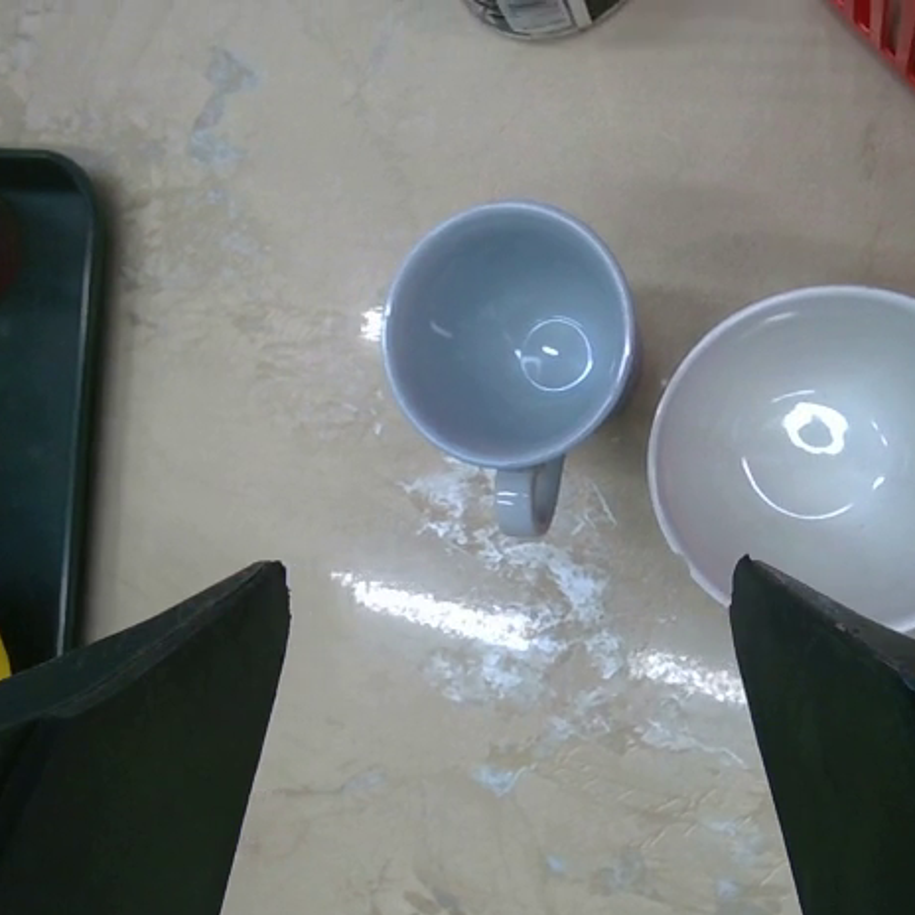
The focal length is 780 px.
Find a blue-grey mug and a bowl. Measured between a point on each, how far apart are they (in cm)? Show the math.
Blue-grey mug: at (509, 355), depth ≈ 32.2 cm
Bowl: at (841, 450), depth ≈ 30.3 cm
Offset in the image plane ≈ 13.6 cm
Depth offset = 32.2 - 30.3 = 1.9 cm
Straight-line distance = √(offset in the image plane² + depth offset²) = √(13.6² + 1.9²) = 13.7 cm
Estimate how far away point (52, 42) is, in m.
0.412
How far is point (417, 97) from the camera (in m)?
0.355
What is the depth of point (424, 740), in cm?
37.2
